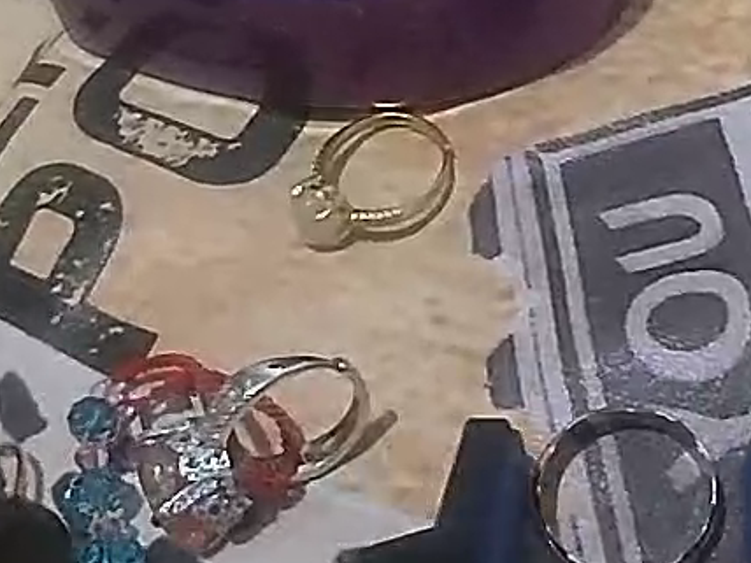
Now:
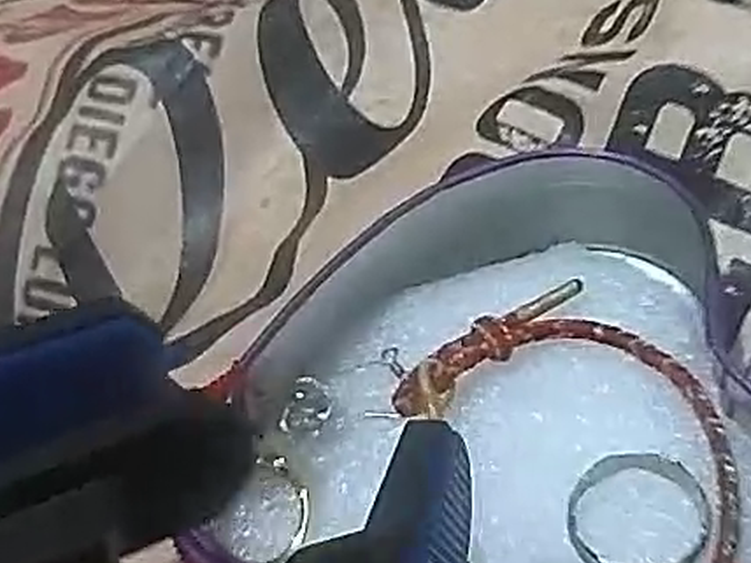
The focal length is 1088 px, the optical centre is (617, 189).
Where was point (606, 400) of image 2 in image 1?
out of view
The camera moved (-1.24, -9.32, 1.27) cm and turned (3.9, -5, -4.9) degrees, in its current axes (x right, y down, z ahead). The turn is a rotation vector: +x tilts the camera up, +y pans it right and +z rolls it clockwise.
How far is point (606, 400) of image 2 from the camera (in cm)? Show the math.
In image 1: out of view, so can't triangulate
Depth ≈ 17.2 cm
